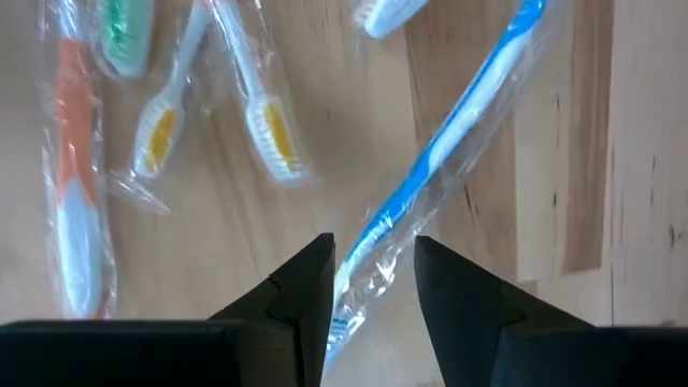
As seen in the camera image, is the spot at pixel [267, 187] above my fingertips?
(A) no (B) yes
(B)

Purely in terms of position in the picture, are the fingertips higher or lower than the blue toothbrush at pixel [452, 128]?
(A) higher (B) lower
(B)

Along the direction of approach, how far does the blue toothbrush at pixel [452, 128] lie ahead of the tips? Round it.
5 centimetres.

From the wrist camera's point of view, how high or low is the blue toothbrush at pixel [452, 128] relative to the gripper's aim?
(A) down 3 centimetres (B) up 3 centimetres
(B)

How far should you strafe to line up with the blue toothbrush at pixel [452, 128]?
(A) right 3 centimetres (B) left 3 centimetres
(A)

